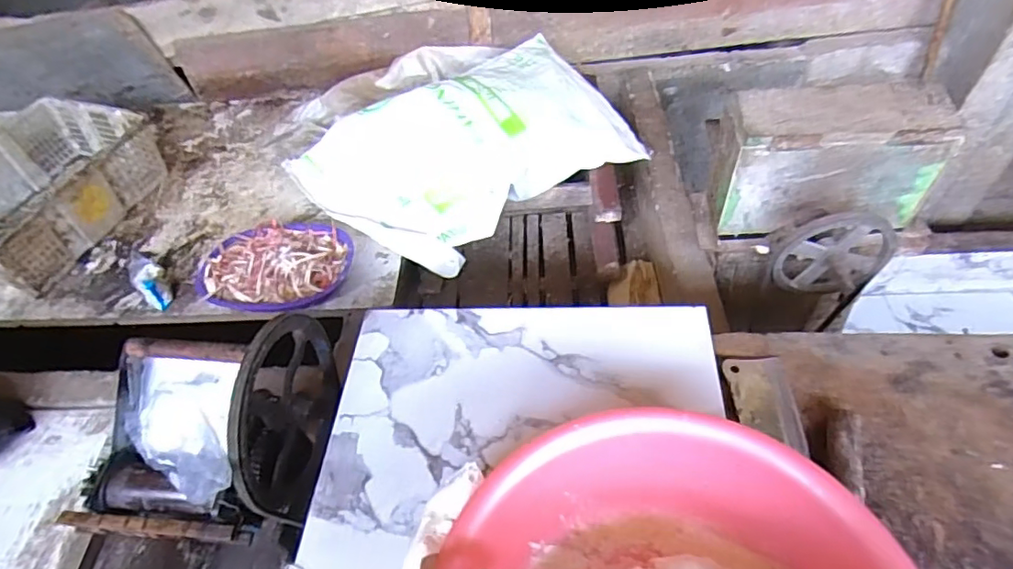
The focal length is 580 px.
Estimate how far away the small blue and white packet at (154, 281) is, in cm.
119.3
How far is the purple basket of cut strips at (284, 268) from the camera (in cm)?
115.5
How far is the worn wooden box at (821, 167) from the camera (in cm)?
105.5
